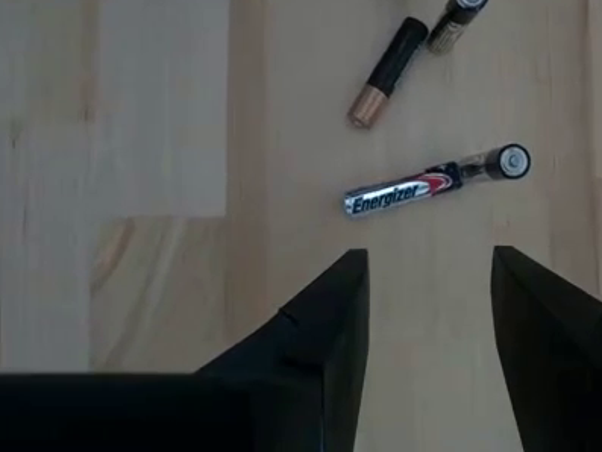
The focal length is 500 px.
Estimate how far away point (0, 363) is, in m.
0.164
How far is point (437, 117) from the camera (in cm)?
18.5
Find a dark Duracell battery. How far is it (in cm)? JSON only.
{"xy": [411, 34], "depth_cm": 17.7}
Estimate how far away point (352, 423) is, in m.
0.082
